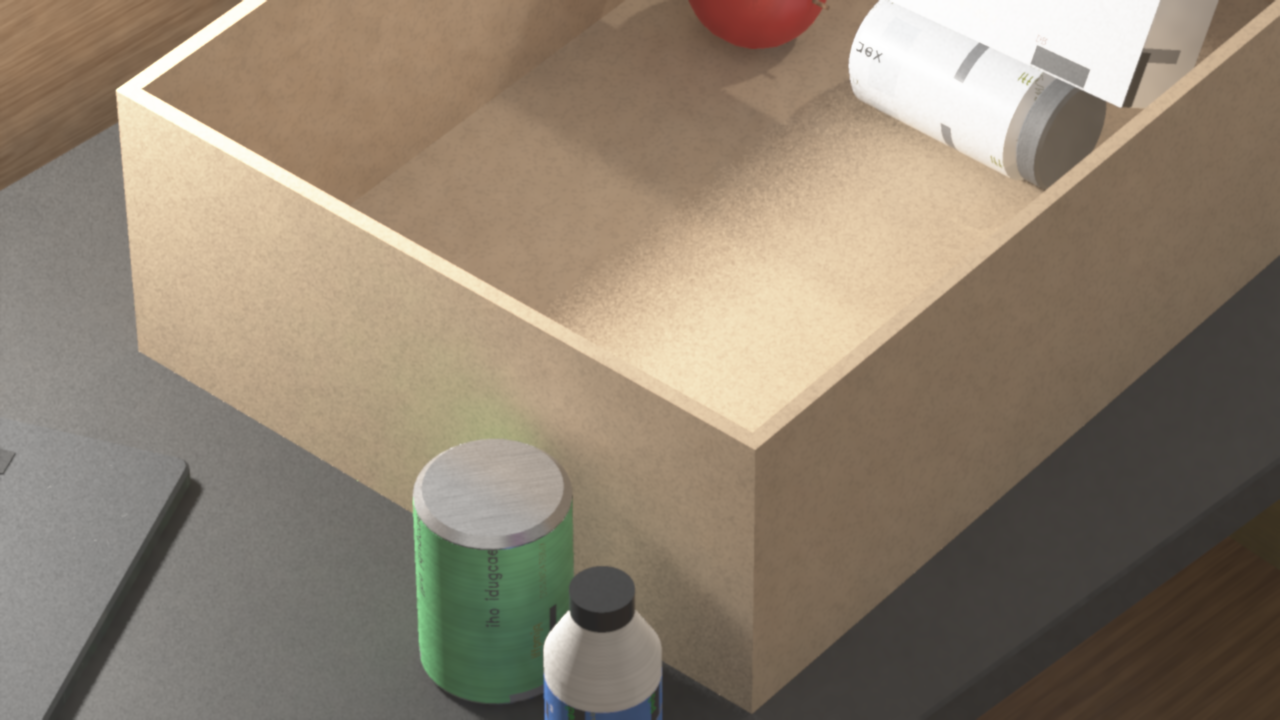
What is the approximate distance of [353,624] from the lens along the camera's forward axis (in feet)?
8.925

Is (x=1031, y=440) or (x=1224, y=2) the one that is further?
(x=1224, y=2)

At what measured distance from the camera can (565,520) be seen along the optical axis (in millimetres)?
2625

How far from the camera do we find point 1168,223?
2.797 metres

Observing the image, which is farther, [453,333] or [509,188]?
[509,188]

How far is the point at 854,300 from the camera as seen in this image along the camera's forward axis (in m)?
2.888

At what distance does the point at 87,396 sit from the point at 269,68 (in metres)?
0.188

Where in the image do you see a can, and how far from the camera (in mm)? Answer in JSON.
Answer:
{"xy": [491, 567], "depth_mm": 2614}

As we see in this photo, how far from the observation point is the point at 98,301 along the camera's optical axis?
2895 millimetres

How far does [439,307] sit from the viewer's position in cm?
266.8

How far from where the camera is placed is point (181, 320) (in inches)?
111.21

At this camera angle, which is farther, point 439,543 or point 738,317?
point 738,317

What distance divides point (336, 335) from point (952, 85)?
1.265 feet

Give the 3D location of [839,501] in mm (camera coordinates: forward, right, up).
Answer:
(2649, 93, -66)

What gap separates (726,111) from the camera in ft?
9.845

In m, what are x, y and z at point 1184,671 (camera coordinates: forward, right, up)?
(3.544, 0.340, -0.195)

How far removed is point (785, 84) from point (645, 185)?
11.1 cm

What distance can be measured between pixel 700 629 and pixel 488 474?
0.415 feet
